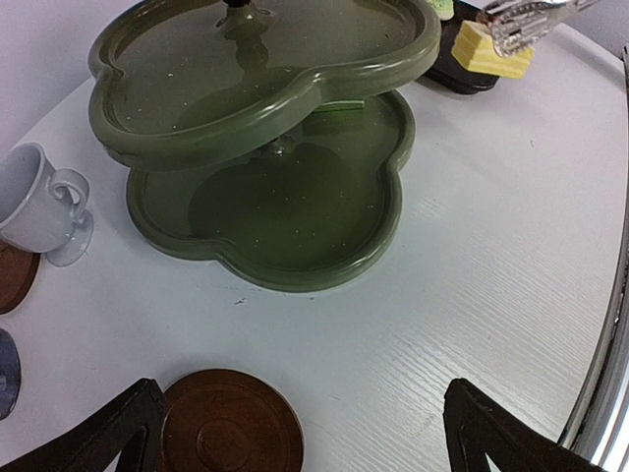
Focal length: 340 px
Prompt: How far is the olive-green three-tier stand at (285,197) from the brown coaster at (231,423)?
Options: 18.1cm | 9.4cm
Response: 18.1cm

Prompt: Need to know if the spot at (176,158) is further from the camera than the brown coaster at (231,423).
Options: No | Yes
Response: No

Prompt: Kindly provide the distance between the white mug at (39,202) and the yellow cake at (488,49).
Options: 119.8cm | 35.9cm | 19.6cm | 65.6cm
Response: 35.9cm

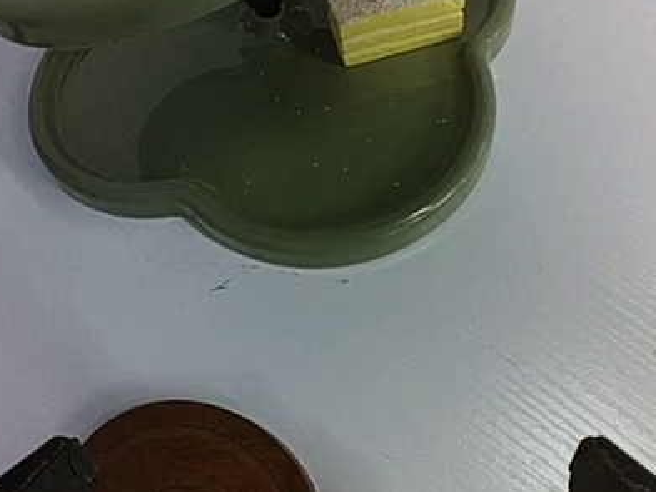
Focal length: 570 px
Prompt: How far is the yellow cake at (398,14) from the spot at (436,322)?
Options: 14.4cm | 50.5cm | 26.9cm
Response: 14.4cm

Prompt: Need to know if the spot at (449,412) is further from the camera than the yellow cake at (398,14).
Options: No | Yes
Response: No

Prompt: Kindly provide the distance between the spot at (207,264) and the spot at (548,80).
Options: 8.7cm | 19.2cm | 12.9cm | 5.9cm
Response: 19.2cm

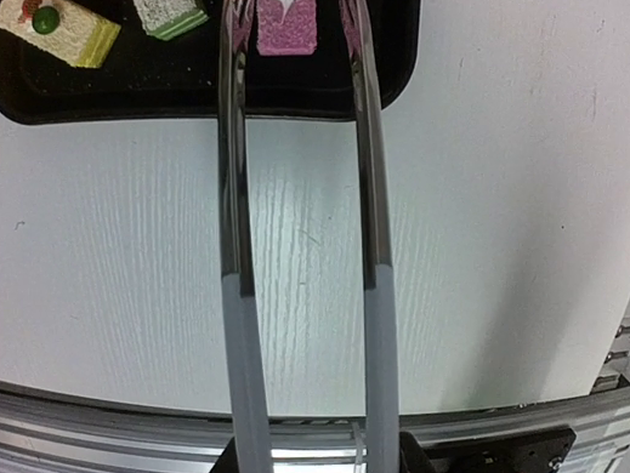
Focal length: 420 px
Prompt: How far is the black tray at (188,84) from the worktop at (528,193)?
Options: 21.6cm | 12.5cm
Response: 21.6cm

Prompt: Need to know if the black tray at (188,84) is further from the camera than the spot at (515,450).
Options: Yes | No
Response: No

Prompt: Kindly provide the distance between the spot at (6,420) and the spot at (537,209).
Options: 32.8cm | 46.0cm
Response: 46.0cm

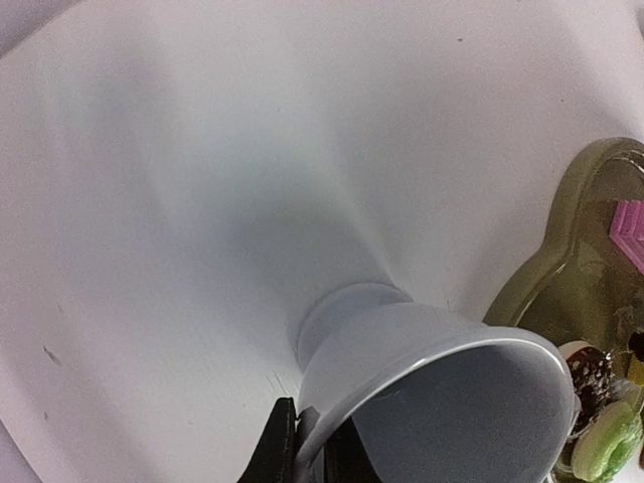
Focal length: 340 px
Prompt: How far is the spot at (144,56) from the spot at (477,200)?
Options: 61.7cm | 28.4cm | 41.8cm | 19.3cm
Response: 19.3cm

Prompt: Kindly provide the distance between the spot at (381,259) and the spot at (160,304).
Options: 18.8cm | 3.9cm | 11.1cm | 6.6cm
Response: 11.1cm

